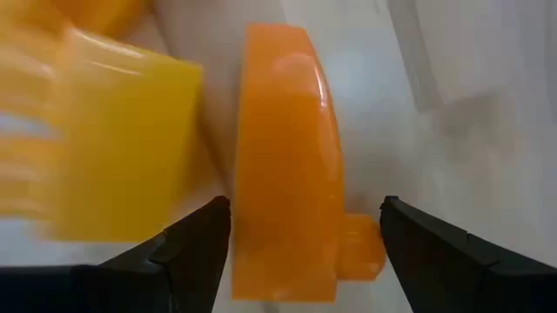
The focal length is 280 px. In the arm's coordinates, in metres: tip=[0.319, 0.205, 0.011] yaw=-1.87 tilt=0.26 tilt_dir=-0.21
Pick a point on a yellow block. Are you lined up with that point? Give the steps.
Yellow block: at (122, 138)
Where the gripper would land: (307, 208)
Offset right in the image ≈ -0.062 m
Offset up in the image ≈ 0.028 m
Image right, in the arm's axes = (cos(yaw), sin(yaw)) = (cos(-1.87), sin(-1.87)) = (-0.295, -0.956)
Image up, in the arm's axes = (-sin(yaw), cos(yaw)) = (0.956, -0.295)
Move = offset right * image right + offset up * image up = -0.062 * (-0.295, -0.956) + 0.028 * (0.956, -0.295) = (0.045, 0.051) m
New position = tip + move = (0.319, 0.205) + (0.045, 0.051) = (0.364, 0.256) m
Length of the move = sqrt(0.045^2 + 0.051^2) = 0.068 m
Lined up (within 0.02 m)? 0.068 >= 0.02, so no
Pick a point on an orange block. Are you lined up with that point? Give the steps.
Orange block: at (287, 209)
Where the gripper would land: (307, 208)
Offset right in the image ≈ -0.007 m
Offset up in the image ≈ 0.002 m
Image right, in the arm's axes = (cos(yaw), sin(yaw)) = (cos(-1.87), sin(-1.87)) = (-0.295, -0.956)
Image up, in the arm's axes = (-sin(yaw), cos(yaw)) = (0.956, -0.295)
Move = offset right * image right + offset up * image up = -0.007 * (-0.295, -0.956) + 0.002 * (0.956, -0.295) = (0.004, 0.006) m
New position = tip + move = (0.319, 0.205) + (0.004, 0.006) = (0.323, 0.211) m
Length of the move = sqrt(0.004^2 + 0.006^2) = 0.007 m
Lined up (within 0.02 m)? 0.007 < 0.02, so yes
